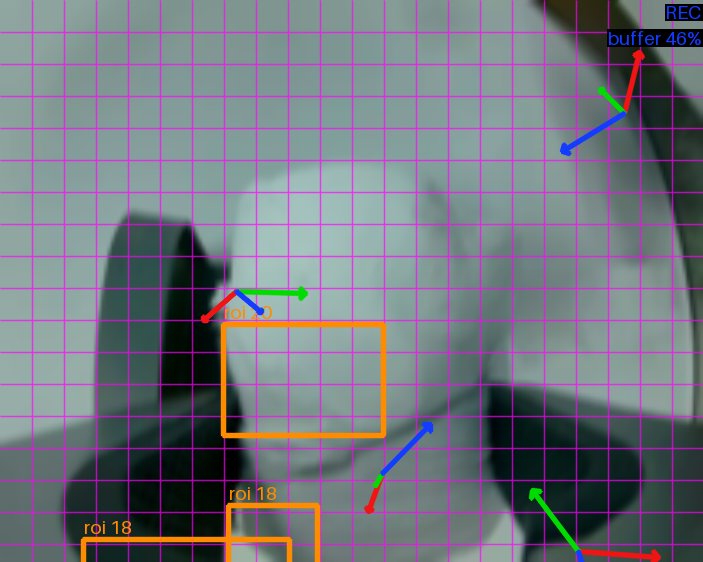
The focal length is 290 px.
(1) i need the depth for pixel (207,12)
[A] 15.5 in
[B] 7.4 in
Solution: [B]
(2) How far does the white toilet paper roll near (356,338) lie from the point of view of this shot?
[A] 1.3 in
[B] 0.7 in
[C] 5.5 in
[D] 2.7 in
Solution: [D]
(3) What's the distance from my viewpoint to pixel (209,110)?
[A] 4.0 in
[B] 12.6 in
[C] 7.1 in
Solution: [C]
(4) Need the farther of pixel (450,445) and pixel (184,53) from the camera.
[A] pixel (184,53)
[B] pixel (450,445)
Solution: [A]
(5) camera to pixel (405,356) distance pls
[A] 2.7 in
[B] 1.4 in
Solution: [A]
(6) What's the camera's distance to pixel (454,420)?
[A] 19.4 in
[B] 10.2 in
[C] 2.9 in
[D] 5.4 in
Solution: [C]
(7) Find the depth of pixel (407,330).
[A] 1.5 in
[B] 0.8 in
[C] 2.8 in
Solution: [C]
